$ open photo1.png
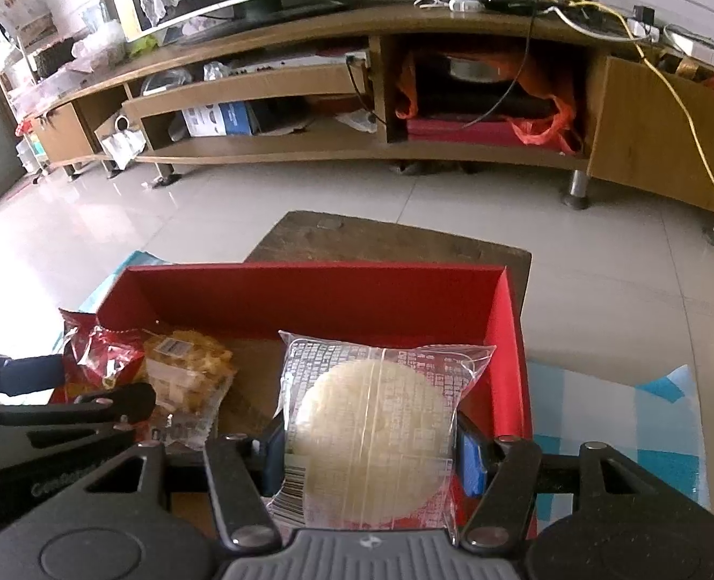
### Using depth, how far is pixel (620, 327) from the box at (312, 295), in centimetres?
54.3 cm

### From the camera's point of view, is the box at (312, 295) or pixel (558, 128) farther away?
pixel (558, 128)

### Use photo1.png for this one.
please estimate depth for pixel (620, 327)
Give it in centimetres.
54.8 cm

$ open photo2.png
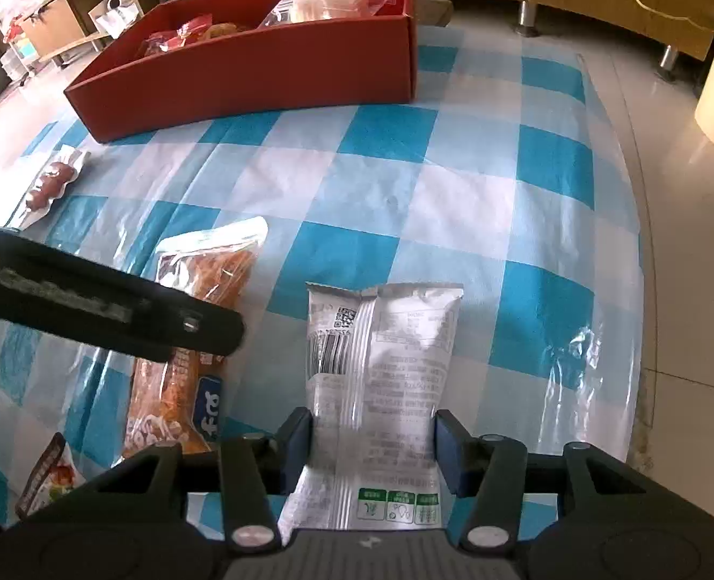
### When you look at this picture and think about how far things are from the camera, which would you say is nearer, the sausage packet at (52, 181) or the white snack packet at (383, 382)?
the white snack packet

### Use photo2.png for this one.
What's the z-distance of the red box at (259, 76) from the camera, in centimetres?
24.0 cm

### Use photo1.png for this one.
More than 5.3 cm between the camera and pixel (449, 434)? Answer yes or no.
yes

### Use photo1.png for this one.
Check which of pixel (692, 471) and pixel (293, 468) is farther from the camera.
pixel (692, 471)

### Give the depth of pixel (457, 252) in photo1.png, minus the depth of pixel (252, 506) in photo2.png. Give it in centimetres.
30.1 cm

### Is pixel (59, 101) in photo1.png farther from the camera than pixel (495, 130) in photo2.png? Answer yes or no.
yes

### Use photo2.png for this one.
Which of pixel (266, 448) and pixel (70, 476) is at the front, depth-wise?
pixel (266, 448)

